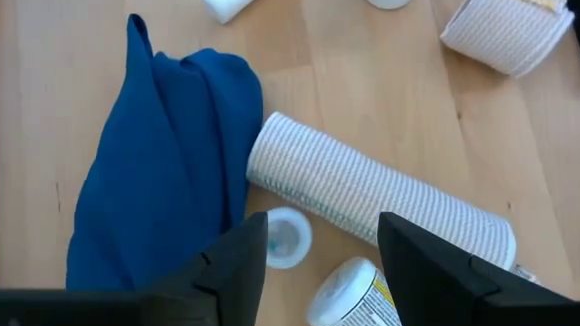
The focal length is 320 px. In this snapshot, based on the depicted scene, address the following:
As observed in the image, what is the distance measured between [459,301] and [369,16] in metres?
0.23

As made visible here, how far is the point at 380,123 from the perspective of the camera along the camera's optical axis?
232 millimetres

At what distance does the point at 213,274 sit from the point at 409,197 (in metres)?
0.14

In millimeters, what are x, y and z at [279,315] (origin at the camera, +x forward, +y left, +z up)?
(210, 7, -100)

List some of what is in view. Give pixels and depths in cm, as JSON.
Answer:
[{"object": "bandage roll", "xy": [380, 194], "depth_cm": 17.7}]

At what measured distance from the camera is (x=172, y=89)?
166 millimetres

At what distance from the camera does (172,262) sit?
6.12 inches

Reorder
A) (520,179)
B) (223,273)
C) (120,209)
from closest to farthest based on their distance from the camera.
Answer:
(223,273) → (120,209) → (520,179)

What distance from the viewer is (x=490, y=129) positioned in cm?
22.7

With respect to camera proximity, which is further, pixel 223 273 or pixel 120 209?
pixel 120 209

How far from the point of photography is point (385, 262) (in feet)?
0.32

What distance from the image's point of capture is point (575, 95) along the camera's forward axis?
0.754 feet

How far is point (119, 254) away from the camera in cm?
14.9

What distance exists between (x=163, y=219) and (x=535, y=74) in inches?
10.44

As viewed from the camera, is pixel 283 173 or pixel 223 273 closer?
pixel 223 273

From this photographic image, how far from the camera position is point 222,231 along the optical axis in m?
0.17

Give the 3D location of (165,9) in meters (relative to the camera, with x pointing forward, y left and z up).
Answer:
(0.259, 0.100, 0.123)

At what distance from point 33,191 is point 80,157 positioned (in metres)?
0.04
